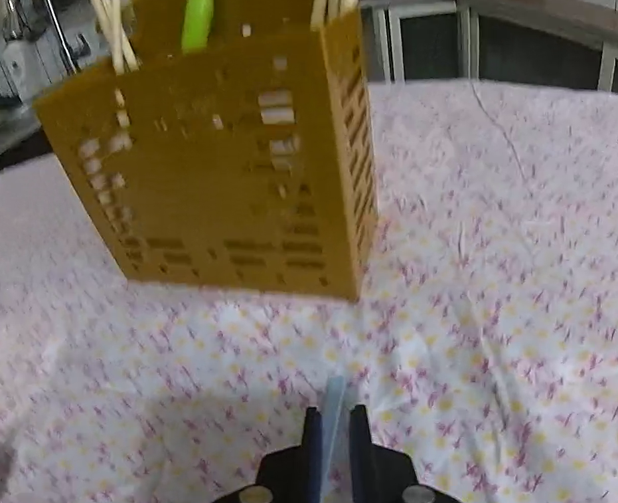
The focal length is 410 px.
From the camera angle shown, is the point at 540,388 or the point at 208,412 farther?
the point at 208,412

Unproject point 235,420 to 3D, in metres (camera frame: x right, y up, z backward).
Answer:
(-0.032, -0.072, -0.163)

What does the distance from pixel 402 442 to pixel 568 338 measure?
93 millimetres

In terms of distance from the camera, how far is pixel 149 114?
0.157m

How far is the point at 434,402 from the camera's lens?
0.152m

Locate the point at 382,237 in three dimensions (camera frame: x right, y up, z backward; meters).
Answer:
(0.041, 0.008, -0.231)

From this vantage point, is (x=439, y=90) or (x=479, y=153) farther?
(x=439, y=90)

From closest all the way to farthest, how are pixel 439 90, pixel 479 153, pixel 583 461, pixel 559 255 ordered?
pixel 583 461
pixel 559 255
pixel 479 153
pixel 439 90

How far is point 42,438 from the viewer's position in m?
0.167

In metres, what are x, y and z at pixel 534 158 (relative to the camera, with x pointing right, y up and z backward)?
(0.166, 0.075, -0.269)

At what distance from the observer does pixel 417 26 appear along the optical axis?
3.550ft

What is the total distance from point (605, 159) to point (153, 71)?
318 millimetres

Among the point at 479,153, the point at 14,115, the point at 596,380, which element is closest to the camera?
the point at 596,380

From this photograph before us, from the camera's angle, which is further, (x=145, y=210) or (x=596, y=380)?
(x=145, y=210)

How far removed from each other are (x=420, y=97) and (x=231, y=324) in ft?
0.967

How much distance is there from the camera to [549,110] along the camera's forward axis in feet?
1.079

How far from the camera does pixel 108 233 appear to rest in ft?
0.720

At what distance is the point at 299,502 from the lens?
7.1 cm

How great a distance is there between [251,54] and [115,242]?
0.476ft

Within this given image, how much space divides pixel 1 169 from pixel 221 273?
95.8 cm

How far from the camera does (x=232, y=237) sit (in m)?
0.195

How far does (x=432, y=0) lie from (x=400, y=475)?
1.314 metres

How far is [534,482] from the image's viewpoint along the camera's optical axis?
0.117 metres
